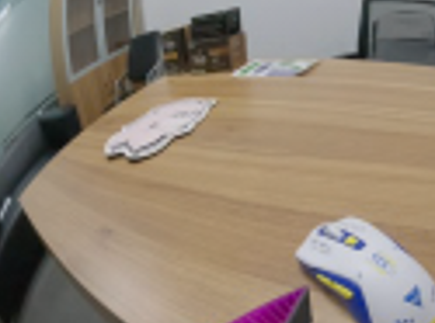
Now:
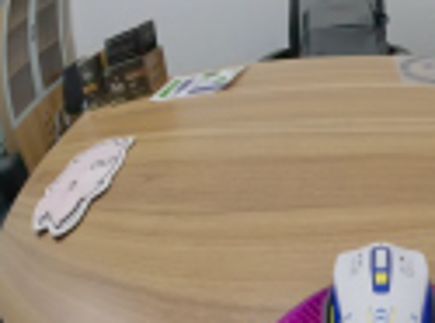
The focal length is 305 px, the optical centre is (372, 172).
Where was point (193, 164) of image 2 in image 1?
[270, 124]
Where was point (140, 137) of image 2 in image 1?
[223, 100]
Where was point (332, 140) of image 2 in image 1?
[384, 121]
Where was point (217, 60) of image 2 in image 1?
[292, 51]
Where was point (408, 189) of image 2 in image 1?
out of view
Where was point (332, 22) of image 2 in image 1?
[398, 34]
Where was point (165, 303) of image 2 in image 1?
[234, 205]
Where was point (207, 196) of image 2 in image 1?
[280, 144]
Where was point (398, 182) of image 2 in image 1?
[428, 154]
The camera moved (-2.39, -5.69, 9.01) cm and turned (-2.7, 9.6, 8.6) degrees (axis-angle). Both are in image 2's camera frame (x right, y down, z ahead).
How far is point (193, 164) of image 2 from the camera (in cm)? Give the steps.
Match in image 1: (270, 124)
Lens distortion: too large to triangulate
Estimated depth: about 32.3 cm
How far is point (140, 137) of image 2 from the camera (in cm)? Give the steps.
Match in image 1: (223, 100)
Lens distortion: too large to triangulate
Estimated depth: about 38.4 cm
